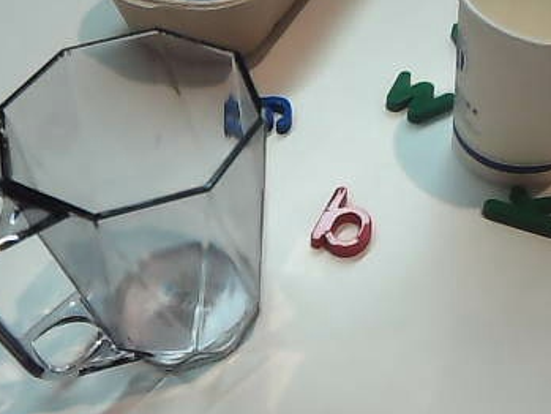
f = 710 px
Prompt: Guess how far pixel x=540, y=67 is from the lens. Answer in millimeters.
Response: ~256 millimeters

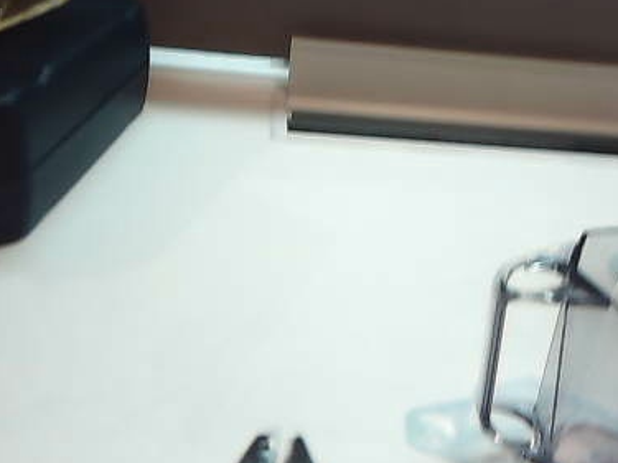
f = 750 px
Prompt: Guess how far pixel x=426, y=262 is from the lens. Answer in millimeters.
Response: ~471 millimeters

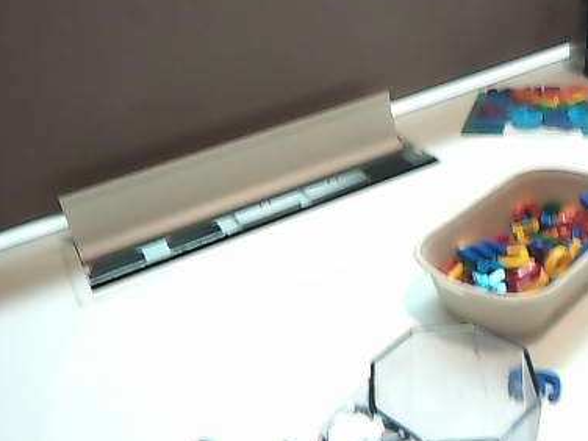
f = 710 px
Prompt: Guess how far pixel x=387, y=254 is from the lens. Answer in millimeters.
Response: ~611 millimeters

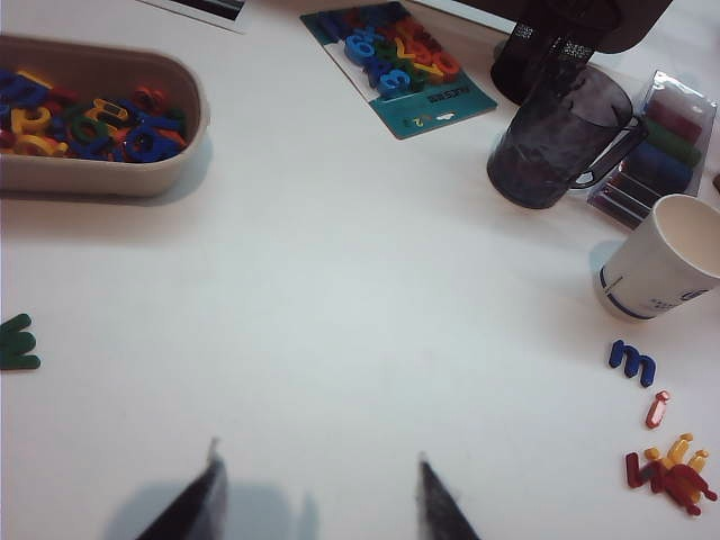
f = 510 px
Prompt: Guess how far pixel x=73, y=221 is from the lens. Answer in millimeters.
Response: ~334 millimeters

